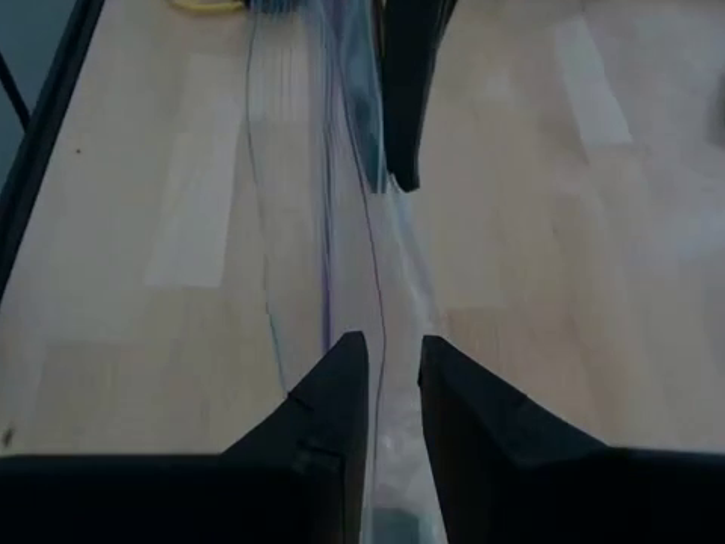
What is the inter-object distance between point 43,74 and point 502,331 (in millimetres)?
362

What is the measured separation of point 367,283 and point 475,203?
0.100 meters

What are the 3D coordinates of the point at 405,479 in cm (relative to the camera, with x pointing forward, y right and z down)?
(24.9, 2.2, 10.6)

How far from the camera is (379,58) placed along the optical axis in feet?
0.345

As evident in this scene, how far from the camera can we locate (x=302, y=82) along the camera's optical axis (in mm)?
371

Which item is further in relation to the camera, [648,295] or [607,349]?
[648,295]

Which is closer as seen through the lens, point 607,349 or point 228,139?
point 607,349

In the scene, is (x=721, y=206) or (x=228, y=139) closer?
(x=228, y=139)

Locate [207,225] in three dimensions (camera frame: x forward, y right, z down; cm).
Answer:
(30.1, -9.7, -2.9)

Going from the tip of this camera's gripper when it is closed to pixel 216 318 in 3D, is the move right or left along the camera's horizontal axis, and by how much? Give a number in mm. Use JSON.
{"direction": "left", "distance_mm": 89}

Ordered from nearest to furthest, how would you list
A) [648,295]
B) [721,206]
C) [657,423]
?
1. [657,423]
2. [648,295]
3. [721,206]

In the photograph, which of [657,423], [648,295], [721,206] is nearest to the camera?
[657,423]

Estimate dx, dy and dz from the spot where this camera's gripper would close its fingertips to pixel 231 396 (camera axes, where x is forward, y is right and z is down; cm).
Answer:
(14.6, -7.5, 4.7)

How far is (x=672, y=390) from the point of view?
0.295 meters

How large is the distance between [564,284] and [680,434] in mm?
105

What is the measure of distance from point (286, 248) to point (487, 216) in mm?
138

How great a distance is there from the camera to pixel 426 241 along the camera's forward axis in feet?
1.048

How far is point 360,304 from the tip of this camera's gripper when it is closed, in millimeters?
182

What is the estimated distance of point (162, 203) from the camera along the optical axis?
11.95 inches

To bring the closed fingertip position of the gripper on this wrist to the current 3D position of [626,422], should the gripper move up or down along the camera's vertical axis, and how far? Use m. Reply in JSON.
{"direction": "down", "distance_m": 0.067}

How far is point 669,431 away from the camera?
28.3 cm

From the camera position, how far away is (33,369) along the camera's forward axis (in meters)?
0.246

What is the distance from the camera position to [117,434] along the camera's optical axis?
238mm

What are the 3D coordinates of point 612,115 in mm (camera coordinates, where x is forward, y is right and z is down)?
(403, 202, -127)

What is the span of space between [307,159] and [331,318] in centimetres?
11.9

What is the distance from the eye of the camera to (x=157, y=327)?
10.48 inches

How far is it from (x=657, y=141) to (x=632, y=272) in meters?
0.134
